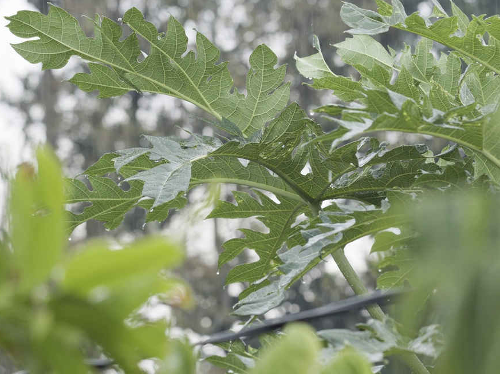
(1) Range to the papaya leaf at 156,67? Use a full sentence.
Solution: The range from the camera to the papaya leaf at 156,67 is 1.63 meters.
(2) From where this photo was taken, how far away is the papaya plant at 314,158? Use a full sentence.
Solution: The range from the camera to the papaya plant at 314,158 is 1.59 meters.
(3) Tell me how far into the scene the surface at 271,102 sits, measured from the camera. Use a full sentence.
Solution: The camera is separated from the surface at 271,102 by 1.66 meters.
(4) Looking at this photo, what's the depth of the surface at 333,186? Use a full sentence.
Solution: The picture puts the surface at 333,186 at a depth of 1.65 meters.
